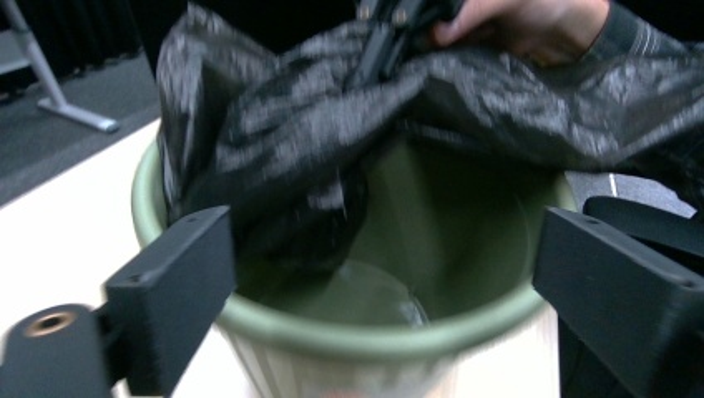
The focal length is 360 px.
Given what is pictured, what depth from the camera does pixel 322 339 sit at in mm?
113

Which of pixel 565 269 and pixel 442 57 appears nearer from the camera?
pixel 565 269

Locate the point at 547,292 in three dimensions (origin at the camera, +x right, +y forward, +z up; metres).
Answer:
(0.050, 0.092, -0.024)

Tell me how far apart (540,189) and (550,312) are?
21.5 cm

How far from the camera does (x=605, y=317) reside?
0.07 metres

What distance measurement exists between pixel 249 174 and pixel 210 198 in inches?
0.89

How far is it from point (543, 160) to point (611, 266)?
0.413 ft

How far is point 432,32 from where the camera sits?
18.7 centimetres

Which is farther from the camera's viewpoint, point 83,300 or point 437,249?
point 83,300

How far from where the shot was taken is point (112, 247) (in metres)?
0.38

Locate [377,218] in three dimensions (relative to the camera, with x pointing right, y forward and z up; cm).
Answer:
(2.0, 28.0, -1.5)

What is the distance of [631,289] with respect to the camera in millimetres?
68

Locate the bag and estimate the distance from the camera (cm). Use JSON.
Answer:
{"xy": [274, 125], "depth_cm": 17.1}

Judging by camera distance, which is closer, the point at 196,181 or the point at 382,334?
the point at 382,334

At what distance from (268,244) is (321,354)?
79mm

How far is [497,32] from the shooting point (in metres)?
0.23

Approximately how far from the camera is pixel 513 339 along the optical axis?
1.084 feet

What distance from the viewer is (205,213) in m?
0.09
